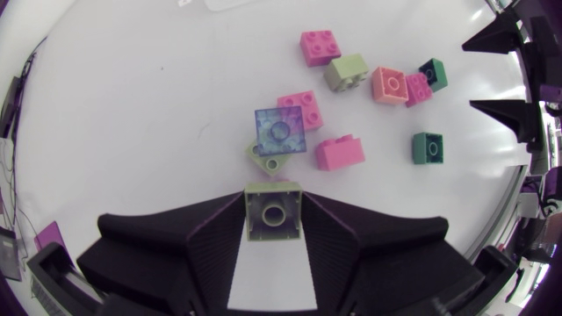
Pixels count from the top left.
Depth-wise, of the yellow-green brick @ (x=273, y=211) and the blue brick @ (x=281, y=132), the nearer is the yellow-green brick.
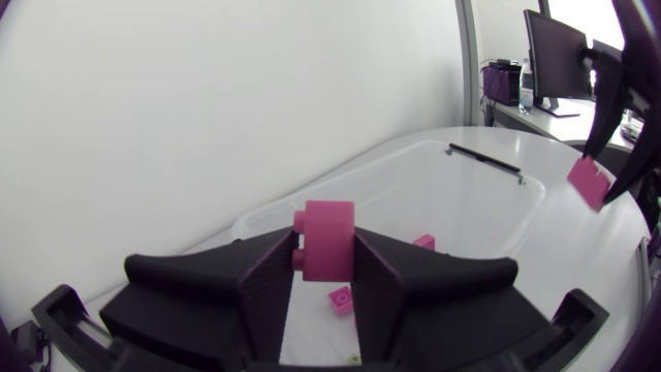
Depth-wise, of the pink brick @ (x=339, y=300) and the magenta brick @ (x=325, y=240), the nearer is the magenta brick.
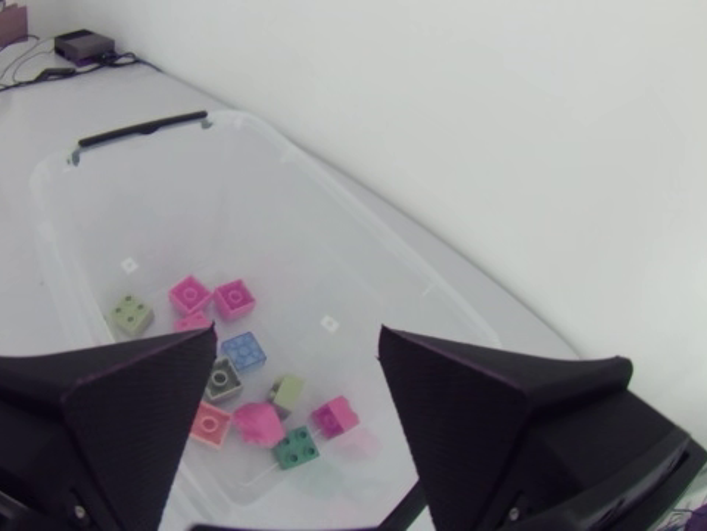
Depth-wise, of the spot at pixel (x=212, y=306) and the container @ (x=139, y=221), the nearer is the container @ (x=139, y=221).
